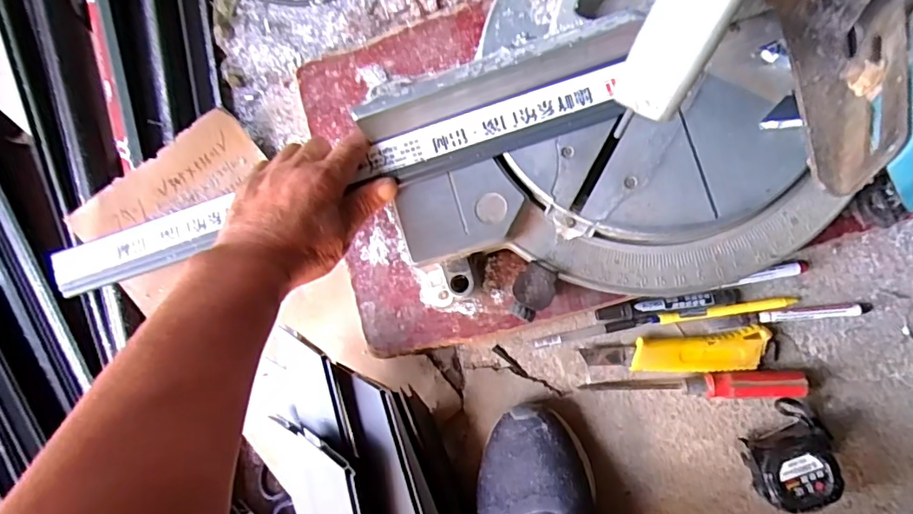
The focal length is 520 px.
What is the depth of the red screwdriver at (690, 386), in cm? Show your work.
Opposite edges: (583, 384), (809, 383)
True size parallel to the image plane ≈ 21.3 cm
Apparent size = sqrt((809 - 583)^2 + (384 - 383)^2) = 226 px
Depth = focal length * true size / apparent size = 520 * 21.3 / 226 = 49.0 cm
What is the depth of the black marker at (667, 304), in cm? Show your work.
Opposite edges: (595, 314), (741, 292)
True size parallel to the image plane ≈ 14.1 cm
Apparent size = sqrt((741 - 595)^2 + (314 - 292)^2) = 148 px
Depth = focal length * true size / apparent size = 520 * 14.1 / 148 = 49.5 cm
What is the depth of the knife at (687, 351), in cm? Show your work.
Opposite edges: (583, 361), (772, 341)
True size parallel to the image plane ≈ 18.0 cm
Apparent size = sqrt((772 - 583)^2 + (361 - 341)^2) = 190 px
Depth = focal length * true size / apparent size = 520 * 18.0 / 190 = 49.3 cm
